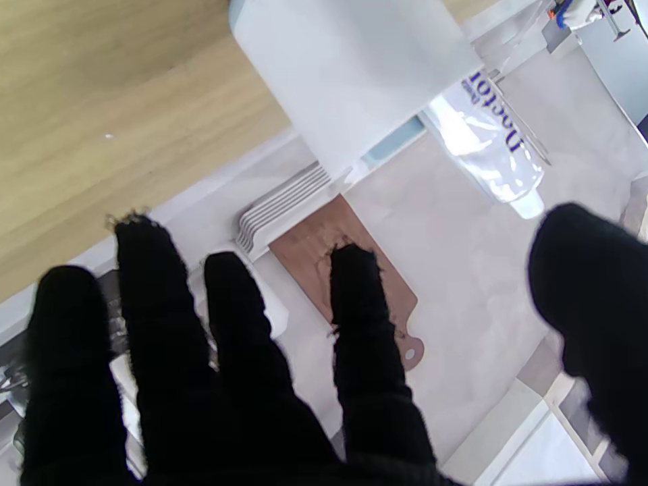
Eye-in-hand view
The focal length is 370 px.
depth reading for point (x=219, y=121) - 14.3 inches
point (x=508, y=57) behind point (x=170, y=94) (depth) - 27.6 inches
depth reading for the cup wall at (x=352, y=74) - 7.1 inches
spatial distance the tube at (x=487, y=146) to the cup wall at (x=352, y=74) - 3.6 inches
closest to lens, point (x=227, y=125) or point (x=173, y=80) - point (x=173, y=80)
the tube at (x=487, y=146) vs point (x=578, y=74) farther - point (x=578, y=74)
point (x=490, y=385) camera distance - 27.2 inches
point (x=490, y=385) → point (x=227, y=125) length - 25.2 inches
